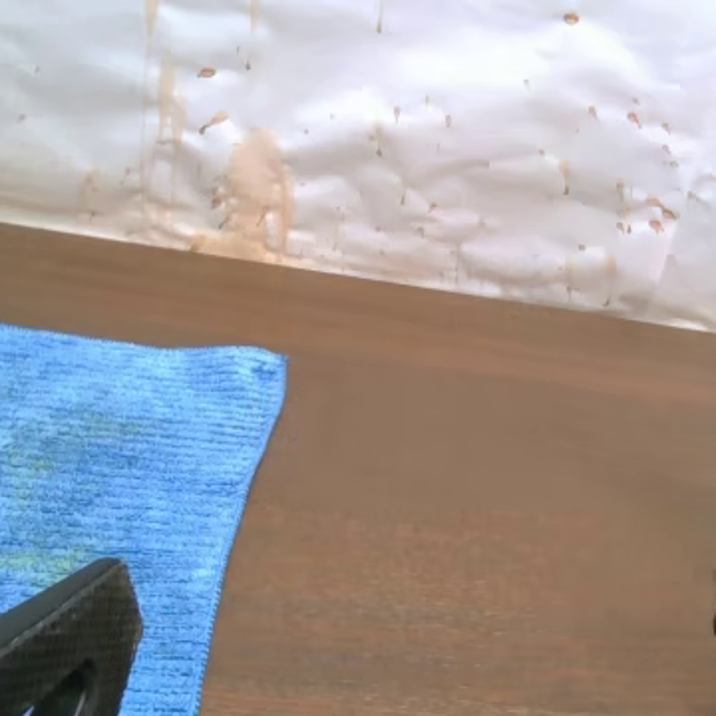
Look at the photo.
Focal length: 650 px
Question: Tool tip moves 9 cm along its heading. Still short of the blue cloth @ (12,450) afterwards?
Answer: Yes.

Question: lateral offset of the blue cloth from the gripper fingers?
Answer: Something like 22.8 cm to the left.

